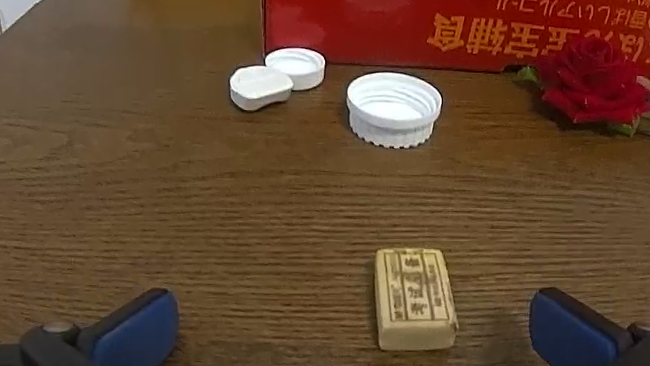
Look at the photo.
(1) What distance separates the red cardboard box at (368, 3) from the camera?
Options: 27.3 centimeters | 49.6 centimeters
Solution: 27.3 centimeters
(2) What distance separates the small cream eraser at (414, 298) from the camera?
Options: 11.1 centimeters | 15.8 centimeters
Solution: 15.8 centimeters
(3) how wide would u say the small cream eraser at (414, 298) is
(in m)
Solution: 0.022 meters
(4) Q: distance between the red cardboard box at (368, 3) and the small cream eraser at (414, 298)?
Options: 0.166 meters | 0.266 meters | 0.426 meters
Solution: 0.166 meters
